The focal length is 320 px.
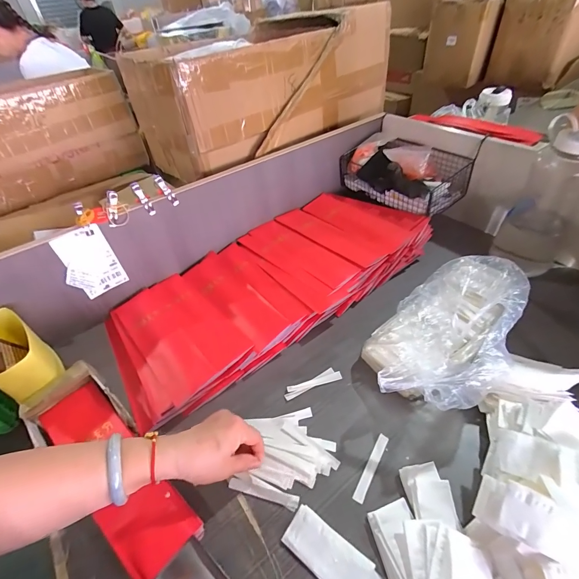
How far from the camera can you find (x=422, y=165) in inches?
28.91

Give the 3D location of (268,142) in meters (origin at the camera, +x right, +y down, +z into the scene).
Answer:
(-0.046, -0.323, 0.704)

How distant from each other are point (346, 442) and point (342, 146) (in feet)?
2.20

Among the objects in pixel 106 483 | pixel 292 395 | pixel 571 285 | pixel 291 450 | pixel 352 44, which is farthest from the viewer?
pixel 352 44

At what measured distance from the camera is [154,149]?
79.6cm

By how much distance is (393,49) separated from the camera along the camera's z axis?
1.88 meters

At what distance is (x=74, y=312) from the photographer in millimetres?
607

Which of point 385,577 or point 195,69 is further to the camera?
point 195,69

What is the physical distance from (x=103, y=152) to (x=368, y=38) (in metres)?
0.86

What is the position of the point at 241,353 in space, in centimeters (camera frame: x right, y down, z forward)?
(-7.6, 10.3, 51.4)

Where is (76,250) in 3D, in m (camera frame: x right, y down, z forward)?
(-0.365, -0.067, 0.548)

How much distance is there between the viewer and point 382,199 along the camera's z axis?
771 mm

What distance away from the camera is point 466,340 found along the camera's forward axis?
0.51m

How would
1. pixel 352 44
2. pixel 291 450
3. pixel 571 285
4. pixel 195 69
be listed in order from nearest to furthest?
pixel 291 450 < pixel 195 69 < pixel 571 285 < pixel 352 44

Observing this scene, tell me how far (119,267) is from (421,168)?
0.68 meters

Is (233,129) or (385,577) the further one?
(233,129)

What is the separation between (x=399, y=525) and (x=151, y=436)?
11.72 inches

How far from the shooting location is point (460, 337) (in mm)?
506

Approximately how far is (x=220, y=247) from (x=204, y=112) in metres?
0.27

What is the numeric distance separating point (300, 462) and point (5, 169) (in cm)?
114.4

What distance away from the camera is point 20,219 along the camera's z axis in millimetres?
897

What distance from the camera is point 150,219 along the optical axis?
59.9cm

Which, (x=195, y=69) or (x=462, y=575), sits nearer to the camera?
(x=462, y=575)
